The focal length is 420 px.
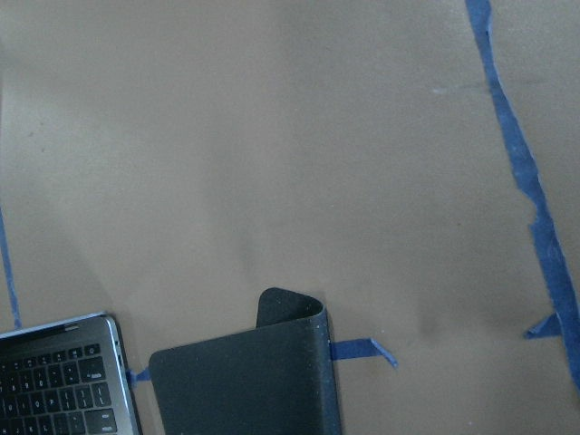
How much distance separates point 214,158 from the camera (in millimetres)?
267

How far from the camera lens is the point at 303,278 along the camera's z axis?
9.46 inches

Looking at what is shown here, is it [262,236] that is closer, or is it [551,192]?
[551,192]

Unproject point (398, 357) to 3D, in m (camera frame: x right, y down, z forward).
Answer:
(0.055, 0.073, 0.217)

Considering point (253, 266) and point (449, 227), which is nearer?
point (449, 227)

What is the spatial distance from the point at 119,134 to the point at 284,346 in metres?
0.19

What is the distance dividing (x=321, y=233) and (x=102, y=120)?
19.1cm

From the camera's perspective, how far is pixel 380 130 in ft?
0.72

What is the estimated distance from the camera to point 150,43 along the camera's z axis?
0.947 ft

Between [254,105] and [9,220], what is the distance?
258 mm

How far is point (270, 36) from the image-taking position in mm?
247

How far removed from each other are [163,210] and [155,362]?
104 millimetres

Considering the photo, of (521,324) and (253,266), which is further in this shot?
(253,266)

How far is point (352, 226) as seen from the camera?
0.744 ft

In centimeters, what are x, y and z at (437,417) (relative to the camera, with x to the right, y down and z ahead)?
(7.3, 10.0, 20.9)

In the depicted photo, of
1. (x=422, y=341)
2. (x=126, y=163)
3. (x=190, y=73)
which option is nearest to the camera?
(x=422, y=341)

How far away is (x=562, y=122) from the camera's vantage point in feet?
0.60

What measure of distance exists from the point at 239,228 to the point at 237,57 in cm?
10.5

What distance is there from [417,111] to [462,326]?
108 millimetres

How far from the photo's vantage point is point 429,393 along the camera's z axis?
210 millimetres

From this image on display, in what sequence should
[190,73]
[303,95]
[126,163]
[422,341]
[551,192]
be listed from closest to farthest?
1. [551,192]
2. [422,341]
3. [303,95]
4. [190,73]
5. [126,163]

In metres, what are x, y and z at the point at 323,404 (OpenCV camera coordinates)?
(0.017, 0.099, 0.219)

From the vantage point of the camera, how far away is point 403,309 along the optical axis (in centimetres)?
21.5
